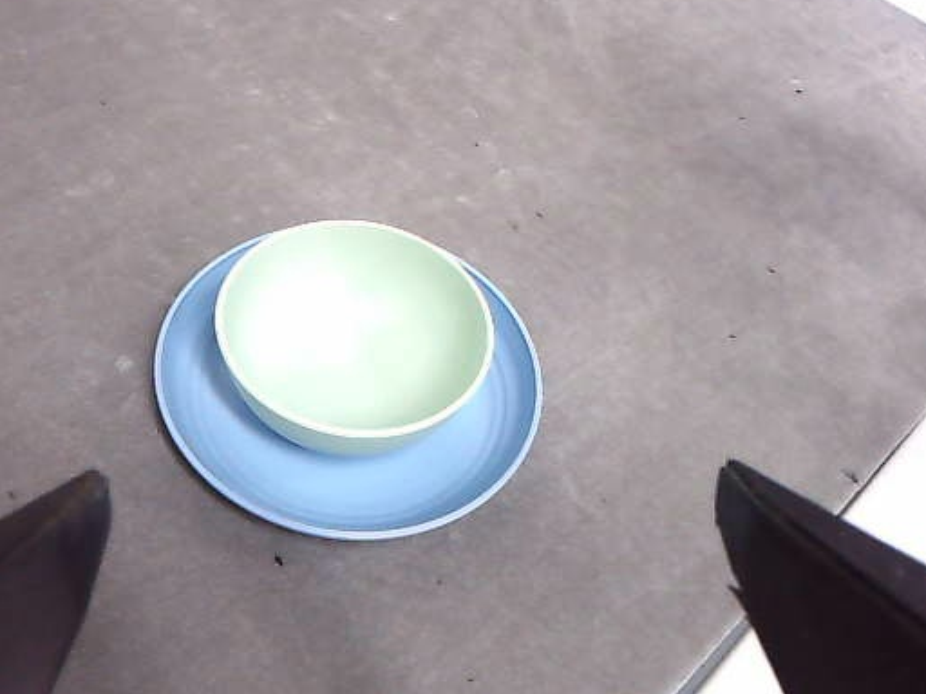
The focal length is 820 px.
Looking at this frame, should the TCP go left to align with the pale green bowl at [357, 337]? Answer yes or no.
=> yes
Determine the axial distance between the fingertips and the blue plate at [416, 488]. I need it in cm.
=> 24.2 centimeters
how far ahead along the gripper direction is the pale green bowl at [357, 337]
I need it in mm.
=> 319 millimeters
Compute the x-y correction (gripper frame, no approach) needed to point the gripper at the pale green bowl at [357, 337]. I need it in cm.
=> left 3.5 centimeters, down 11.5 centimeters
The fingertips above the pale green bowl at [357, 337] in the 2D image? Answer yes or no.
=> no
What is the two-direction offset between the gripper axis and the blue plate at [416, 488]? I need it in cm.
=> left 0.1 centimeters, down 16.3 centimeters
